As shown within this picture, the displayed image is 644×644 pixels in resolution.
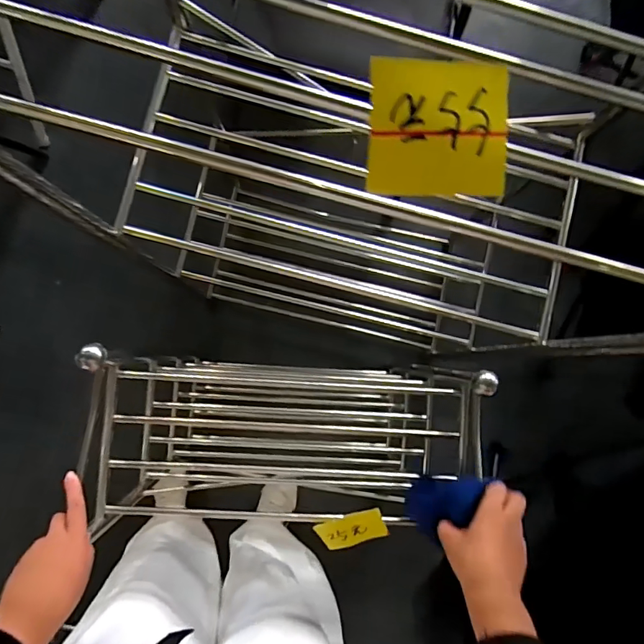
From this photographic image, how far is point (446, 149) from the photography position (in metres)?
0.303

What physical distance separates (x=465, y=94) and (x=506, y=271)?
2.033 ft

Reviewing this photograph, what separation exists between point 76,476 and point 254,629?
1.150 feet

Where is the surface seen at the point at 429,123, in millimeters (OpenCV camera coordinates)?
(70, -130, 299)

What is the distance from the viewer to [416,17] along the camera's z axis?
2.806 ft

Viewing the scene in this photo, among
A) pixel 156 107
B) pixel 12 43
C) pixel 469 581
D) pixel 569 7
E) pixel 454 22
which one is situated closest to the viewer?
pixel 469 581

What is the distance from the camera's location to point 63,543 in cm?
49.1

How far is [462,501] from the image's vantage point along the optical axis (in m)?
0.543

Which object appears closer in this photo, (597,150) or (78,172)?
(597,150)

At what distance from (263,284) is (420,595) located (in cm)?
79.7

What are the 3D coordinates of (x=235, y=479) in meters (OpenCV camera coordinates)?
(-0.162, 0.296, 0.864)

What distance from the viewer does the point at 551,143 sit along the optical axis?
2.150 ft

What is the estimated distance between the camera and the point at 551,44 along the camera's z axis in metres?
1.272

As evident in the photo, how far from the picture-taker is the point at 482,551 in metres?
0.477

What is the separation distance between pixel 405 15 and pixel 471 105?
2.322 ft

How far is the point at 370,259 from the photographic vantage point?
1181 mm

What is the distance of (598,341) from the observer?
47.5 cm

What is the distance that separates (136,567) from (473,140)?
31.13 inches

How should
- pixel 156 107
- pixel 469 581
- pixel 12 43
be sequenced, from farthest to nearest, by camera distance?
pixel 12 43 → pixel 156 107 → pixel 469 581

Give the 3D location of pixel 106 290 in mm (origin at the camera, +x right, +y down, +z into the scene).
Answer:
(-563, -82, 1202)

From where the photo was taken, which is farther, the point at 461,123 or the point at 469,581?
the point at 469,581

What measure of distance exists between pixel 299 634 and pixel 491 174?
65.6 centimetres

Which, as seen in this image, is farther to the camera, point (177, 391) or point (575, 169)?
point (177, 391)
